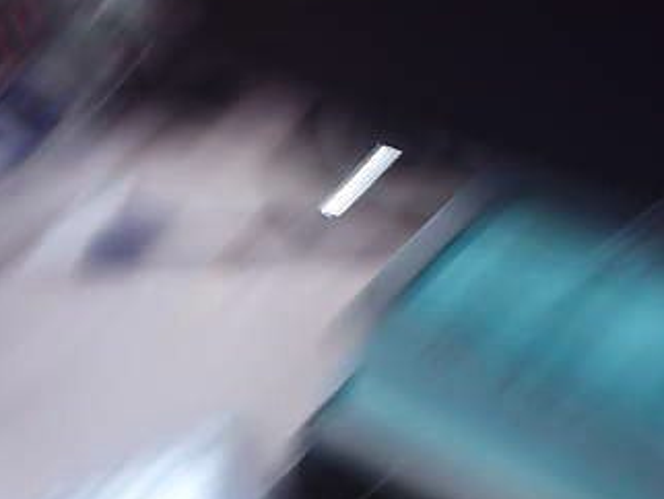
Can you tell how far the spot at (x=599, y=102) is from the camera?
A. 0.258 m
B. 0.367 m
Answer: B
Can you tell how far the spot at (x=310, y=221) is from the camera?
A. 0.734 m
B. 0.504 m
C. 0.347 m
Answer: A
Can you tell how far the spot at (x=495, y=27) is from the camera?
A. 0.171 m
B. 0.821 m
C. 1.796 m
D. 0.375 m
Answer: D
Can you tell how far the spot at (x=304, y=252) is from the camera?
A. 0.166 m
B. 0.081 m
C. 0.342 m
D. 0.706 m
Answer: D
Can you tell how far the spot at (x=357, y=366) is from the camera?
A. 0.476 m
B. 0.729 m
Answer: A
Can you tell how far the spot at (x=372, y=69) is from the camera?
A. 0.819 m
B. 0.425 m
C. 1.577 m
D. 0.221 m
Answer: B
